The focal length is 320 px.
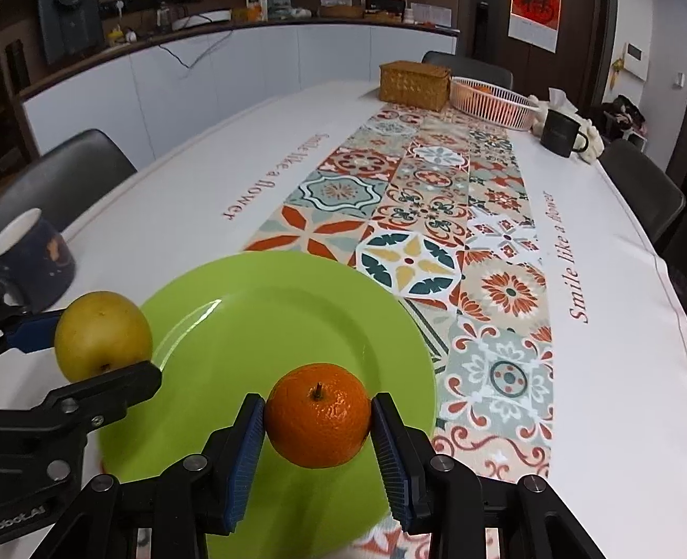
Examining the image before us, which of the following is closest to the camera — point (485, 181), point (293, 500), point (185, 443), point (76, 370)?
point (76, 370)

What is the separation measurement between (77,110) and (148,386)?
0.990 m

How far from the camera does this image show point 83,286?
25.8 cm

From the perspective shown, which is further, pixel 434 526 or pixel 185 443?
pixel 185 443

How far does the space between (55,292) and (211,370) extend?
0.709 ft

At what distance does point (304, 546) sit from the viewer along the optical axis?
0.378 feet

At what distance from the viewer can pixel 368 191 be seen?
0.375 metres

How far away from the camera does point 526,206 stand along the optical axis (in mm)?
387

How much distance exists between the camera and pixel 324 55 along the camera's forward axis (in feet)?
5.207

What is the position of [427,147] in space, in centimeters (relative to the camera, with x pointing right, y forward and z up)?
(14.1, 49.6, 22.0)

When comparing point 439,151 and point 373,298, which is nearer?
point 373,298

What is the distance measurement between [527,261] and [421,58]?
168.0cm

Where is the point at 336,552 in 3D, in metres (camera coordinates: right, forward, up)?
(-0.001, 0.126, -0.143)

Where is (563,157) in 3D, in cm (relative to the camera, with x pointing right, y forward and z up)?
(52.0, 59.5, 29.9)

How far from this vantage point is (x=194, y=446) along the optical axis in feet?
0.523

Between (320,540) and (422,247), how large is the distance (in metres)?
0.256

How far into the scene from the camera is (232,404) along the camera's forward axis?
0.181 metres

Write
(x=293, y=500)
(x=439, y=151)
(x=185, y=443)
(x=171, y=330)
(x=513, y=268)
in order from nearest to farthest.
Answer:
(x=293, y=500), (x=185, y=443), (x=171, y=330), (x=513, y=268), (x=439, y=151)

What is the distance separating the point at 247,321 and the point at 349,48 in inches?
74.19

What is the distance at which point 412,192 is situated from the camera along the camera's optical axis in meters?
0.379

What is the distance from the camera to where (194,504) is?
0.056 meters

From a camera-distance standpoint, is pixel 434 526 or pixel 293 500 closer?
pixel 434 526

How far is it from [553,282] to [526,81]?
84.23 inches
